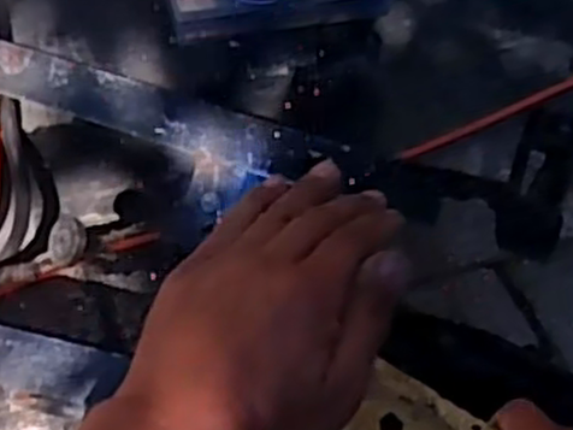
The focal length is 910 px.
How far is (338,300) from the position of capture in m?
0.41

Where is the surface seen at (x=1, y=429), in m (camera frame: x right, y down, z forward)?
(-0.227, 0.171, 0.720)

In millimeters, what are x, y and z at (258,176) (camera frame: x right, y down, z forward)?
(-21, -28, 655)

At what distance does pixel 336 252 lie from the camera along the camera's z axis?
0.43 m

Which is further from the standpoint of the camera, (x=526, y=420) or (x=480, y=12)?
(x=480, y=12)

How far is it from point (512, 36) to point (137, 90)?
53.8 centimetres

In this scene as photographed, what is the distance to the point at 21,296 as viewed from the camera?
2.521ft

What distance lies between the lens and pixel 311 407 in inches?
15.25

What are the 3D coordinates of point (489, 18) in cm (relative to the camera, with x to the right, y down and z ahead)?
(23.3, -22.6, 105.2)

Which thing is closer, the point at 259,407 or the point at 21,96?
the point at 259,407

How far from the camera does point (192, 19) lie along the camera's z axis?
2.345 feet

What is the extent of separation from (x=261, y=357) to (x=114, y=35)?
16.63 inches

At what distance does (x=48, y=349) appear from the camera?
24.40 inches

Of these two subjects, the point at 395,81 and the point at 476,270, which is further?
the point at 395,81

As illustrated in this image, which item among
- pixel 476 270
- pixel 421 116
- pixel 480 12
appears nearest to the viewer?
pixel 476 270

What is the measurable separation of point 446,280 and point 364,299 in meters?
0.46

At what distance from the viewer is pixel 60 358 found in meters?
0.62

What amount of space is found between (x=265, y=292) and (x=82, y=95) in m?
0.32

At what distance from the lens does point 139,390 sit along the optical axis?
393 millimetres

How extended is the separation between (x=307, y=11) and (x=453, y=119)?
259 mm

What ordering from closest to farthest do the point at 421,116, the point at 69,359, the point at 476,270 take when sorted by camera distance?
the point at 69,359
the point at 476,270
the point at 421,116

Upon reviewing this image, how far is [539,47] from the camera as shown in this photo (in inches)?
40.35

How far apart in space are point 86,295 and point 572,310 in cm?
43.8
